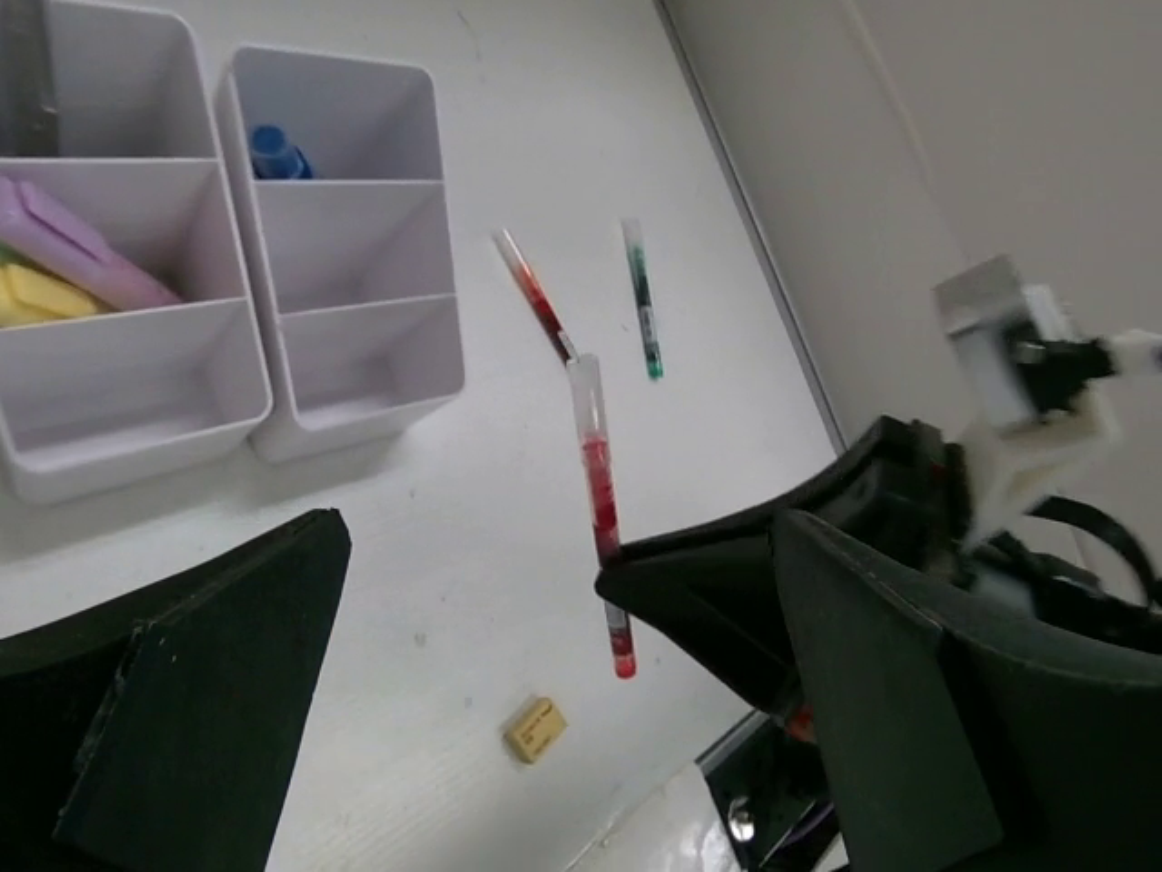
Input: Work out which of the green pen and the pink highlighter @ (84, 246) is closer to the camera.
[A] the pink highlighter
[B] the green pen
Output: A
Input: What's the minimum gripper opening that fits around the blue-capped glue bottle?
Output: 0.8 inches
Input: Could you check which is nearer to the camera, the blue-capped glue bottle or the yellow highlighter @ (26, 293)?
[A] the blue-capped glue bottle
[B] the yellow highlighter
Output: B
